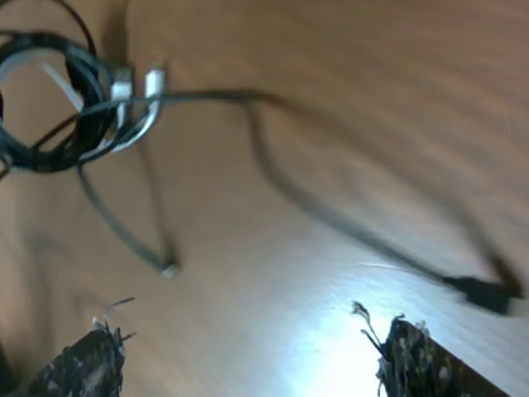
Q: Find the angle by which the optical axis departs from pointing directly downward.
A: Approx. 36°.
